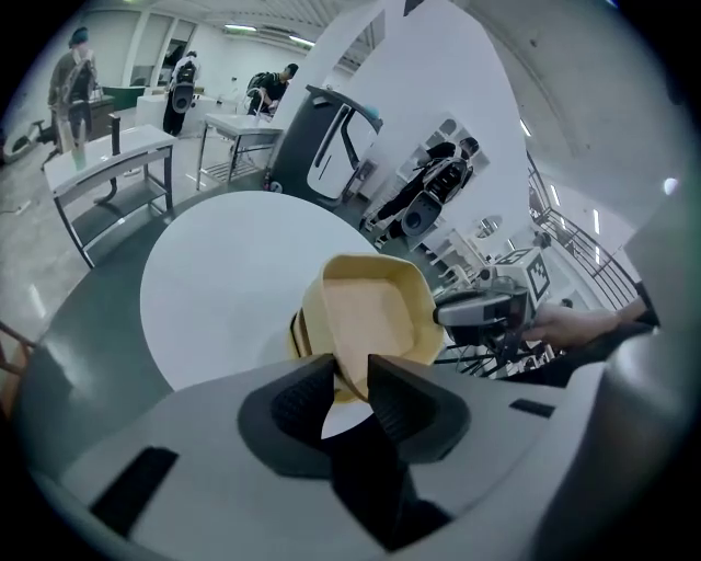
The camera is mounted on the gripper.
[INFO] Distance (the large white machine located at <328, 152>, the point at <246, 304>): 142.3 centimeters
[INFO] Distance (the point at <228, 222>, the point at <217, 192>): 129.6 centimeters
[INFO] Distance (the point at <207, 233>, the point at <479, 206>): 328.4 centimeters
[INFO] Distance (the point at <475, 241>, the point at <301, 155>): 318.6 centimeters
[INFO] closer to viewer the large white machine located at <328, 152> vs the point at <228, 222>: the point at <228, 222>
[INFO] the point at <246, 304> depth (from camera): 20.7 centimeters
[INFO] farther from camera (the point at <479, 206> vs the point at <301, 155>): the point at <479, 206>
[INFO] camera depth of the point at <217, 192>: 104.9 centimeters
